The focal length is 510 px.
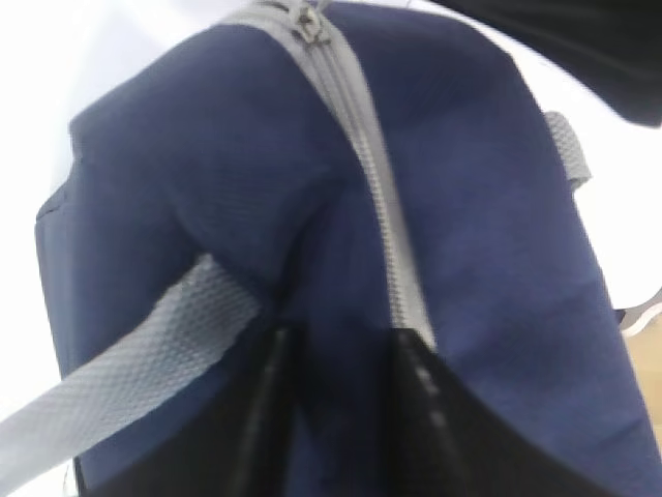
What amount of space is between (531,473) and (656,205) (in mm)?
433

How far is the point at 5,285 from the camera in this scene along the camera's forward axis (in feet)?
0.919

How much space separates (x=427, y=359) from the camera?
98 millimetres

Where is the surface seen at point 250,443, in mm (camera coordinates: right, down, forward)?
(-11, 30, 73)

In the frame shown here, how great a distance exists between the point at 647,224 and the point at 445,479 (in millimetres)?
425

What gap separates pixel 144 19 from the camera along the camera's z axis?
30.0 centimetres

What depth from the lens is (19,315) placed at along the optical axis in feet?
0.922

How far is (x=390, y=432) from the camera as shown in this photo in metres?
0.111

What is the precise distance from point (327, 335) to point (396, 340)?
0.58 inches

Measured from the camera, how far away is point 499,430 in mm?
76

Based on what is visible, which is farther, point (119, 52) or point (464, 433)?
point (119, 52)

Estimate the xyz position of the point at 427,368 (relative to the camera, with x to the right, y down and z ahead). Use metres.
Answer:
(0.018, 0.025, 0.095)

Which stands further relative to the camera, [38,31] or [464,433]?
[38,31]

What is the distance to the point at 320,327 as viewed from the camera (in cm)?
10.8

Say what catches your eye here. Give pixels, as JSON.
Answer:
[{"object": "zipper", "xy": [384, 206]}]

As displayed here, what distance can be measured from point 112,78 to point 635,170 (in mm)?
393

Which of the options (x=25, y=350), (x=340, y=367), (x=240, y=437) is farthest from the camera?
(x=25, y=350)

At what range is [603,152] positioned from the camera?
40.4 cm
